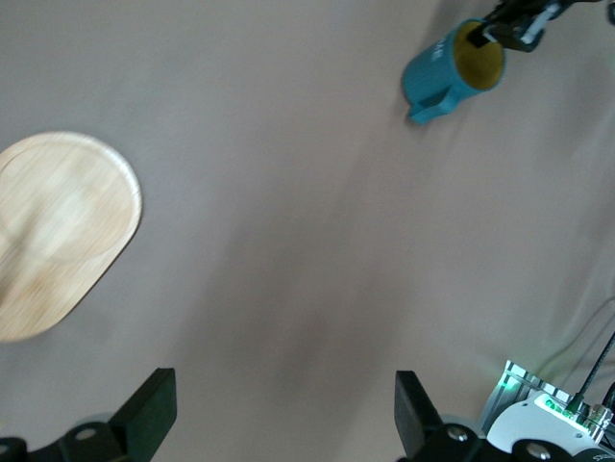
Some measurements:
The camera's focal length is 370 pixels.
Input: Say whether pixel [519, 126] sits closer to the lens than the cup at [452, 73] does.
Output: No
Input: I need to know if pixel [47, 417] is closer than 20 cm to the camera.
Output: No
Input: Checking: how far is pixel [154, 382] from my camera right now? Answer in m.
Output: I'd say 0.136 m.
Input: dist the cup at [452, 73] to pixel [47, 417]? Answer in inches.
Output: I'd say 22.0 in.
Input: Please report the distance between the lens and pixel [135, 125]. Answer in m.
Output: The camera is 0.386 m from pixel [135, 125].
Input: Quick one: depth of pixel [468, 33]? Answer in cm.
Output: That's 41.5 cm.
